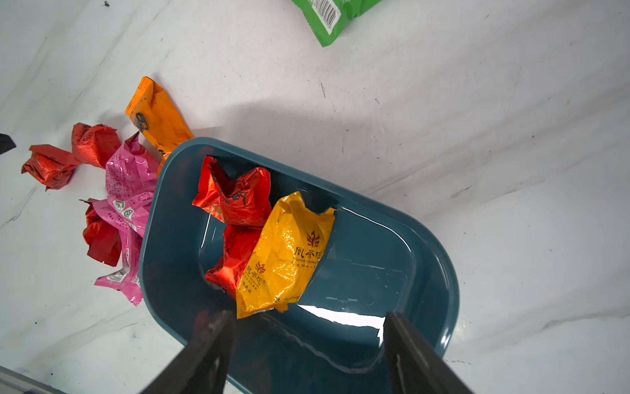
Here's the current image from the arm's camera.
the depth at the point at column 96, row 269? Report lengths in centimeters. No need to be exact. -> 33 cm
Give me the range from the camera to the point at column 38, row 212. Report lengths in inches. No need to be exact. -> 15 in
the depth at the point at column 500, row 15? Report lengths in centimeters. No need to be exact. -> 17 cm
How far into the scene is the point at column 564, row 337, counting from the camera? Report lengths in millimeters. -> 168 mm
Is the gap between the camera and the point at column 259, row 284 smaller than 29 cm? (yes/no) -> Yes
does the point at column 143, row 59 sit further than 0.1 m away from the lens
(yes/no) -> Yes
